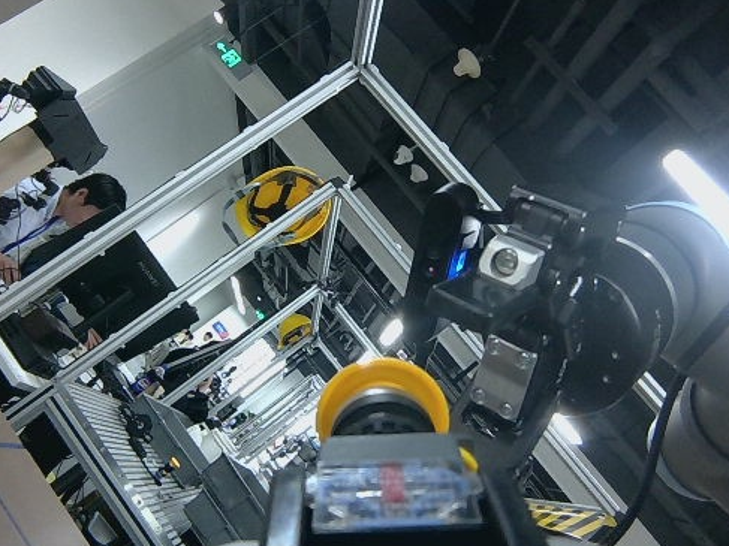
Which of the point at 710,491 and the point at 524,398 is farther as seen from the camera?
the point at 710,491

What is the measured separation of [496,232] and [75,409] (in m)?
1.659

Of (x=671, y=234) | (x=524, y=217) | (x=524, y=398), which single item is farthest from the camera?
(x=671, y=234)

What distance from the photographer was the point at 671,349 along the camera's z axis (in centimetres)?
40.2

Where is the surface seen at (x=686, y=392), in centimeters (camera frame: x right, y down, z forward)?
(22.9, 8.5, 50.6)

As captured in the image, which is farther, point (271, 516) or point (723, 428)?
point (723, 428)

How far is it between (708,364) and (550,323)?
19.8 centimetres

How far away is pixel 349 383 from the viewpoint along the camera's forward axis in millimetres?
225

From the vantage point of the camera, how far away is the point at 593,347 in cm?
29.0

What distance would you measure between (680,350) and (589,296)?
0.499ft

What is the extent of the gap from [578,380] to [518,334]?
34 mm

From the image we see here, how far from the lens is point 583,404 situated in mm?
296

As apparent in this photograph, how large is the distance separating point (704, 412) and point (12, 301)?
1099 mm

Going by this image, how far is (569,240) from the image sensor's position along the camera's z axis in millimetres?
253

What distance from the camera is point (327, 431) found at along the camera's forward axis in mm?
212

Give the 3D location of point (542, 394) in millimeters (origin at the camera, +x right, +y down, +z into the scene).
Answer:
(72, 49, 289)

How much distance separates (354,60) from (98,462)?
3.652 feet

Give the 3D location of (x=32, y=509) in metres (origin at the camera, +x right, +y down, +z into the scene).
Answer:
(-0.468, 0.334, 0.980)

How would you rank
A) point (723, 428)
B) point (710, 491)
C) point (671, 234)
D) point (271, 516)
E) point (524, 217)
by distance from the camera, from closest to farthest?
point (271, 516) → point (524, 217) → point (671, 234) → point (723, 428) → point (710, 491)

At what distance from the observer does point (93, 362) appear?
1.805 metres

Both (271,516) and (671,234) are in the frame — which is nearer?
(271,516)

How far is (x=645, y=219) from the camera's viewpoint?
0.336m

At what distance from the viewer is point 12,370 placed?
1.771 m
